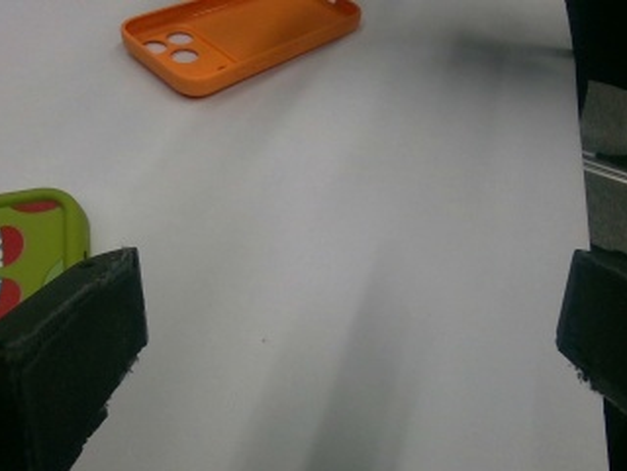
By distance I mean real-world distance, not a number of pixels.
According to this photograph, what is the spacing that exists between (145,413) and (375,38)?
0.889 ft

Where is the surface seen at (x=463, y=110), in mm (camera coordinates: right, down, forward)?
(92, -76, 259)

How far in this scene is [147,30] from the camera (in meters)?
0.263

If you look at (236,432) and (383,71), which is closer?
(236,432)

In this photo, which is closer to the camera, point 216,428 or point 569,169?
point 216,428

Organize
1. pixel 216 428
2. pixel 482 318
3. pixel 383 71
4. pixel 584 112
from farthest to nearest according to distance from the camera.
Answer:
pixel 584 112 > pixel 383 71 > pixel 482 318 > pixel 216 428

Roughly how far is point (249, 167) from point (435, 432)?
0.141 m

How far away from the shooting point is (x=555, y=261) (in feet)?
0.651

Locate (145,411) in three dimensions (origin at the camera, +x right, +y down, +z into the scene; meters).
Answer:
(-0.055, 0.058, 0.140)

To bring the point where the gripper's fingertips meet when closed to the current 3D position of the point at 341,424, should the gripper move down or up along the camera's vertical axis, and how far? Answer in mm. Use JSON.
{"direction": "down", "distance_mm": 58}

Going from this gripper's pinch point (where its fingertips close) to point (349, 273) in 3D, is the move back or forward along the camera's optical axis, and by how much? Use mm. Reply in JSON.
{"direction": "forward", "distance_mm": 68}

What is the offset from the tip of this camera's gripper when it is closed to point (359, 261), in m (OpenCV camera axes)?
(0.010, 0.005, 0.072)

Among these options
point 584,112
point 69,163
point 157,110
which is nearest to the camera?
point 69,163

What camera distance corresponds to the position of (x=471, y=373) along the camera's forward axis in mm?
161

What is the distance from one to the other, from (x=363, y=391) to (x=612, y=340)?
3.64 inches

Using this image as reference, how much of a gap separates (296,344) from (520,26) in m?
0.321

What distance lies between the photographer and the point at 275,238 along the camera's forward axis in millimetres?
187

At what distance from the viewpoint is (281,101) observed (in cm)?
24.4

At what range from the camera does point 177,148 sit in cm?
21.2

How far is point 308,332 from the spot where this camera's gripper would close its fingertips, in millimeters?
60

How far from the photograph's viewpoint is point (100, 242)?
0.574 ft

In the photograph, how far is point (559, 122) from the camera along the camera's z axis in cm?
26.6

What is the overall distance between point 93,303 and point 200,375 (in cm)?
8.8

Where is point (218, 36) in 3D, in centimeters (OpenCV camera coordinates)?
(-6.1, -12.8, 27.2)

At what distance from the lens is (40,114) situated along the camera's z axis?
0.215 m

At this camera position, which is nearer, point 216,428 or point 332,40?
point 216,428

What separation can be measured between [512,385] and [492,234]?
0.239 ft
